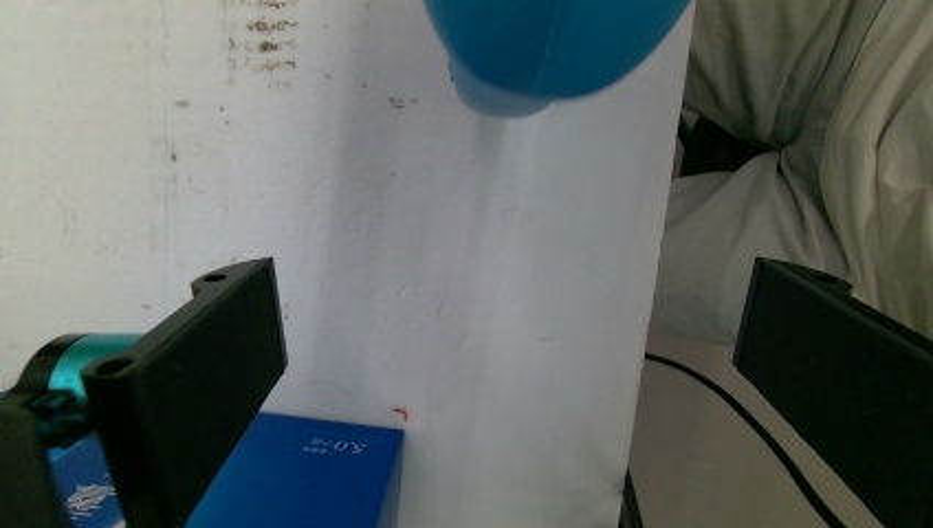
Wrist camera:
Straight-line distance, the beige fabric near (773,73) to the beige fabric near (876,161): 4.1 inches.
